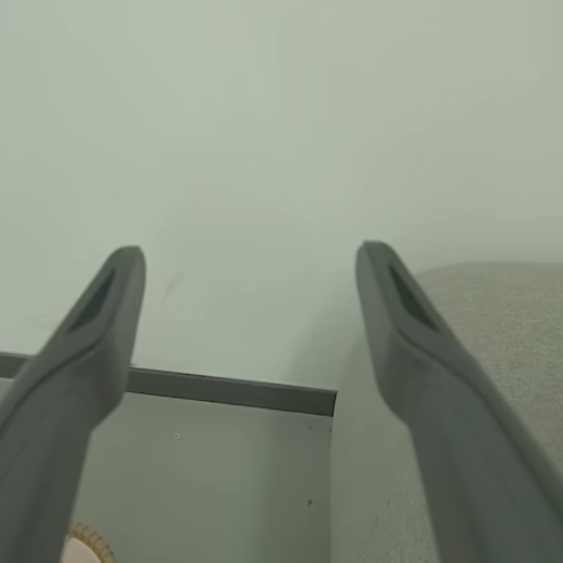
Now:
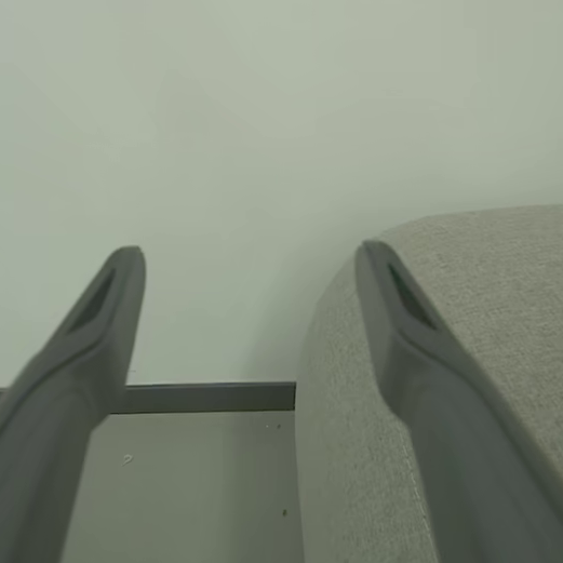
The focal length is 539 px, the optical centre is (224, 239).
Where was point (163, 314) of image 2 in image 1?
[225, 316]
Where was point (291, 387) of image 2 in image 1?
[332, 395]
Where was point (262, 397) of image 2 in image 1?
[303, 400]
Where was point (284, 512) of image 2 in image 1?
[310, 503]
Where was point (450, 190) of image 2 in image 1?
[491, 241]
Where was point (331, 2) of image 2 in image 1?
[408, 76]
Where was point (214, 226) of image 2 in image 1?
[282, 246]
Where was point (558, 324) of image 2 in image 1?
[561, 361]
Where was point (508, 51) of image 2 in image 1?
[555, 131]
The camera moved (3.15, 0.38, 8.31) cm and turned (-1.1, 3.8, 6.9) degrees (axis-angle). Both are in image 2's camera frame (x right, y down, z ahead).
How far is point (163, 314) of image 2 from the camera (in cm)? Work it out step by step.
Same point in image 1: (225, 316)
Lens distortion: small
Corrected for the turn = (225, 316) rotated by (1.1, -3.8, -6.9) degrees = (198, 307)
Disparity in x = 198 - 163 = 35 px
Pixels from centre = 198 - 224 = -26 px
Depth = (focal length * move right - pixels from centre * move ahead) / disparity = (539 * 3.15 - (-26) * 8.31) / 35 = (1697.85 - (-216.06)) / 35 = 1913.91 / 35 = 54.7 cm
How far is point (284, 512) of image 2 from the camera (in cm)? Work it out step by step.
Same point in image 1: (310, 503)
Lens distortion: small
Corrected for the turn = (310, 503) rotated by (1.1, -3.8, -6.9) degrees = (303, 478)
Disparity in y = 478 - 512 = -34 px
Pixels from centre = 478 - 239 = 239 px
Depth = (focal length * move down - pixels from centre * move ahead) / disparity = (539 * 0.38 - 239 * 8.31) / (-34) = (204.82 - 1986.09) / (-34) = -1781.27 / (-34) = 52.4 cm
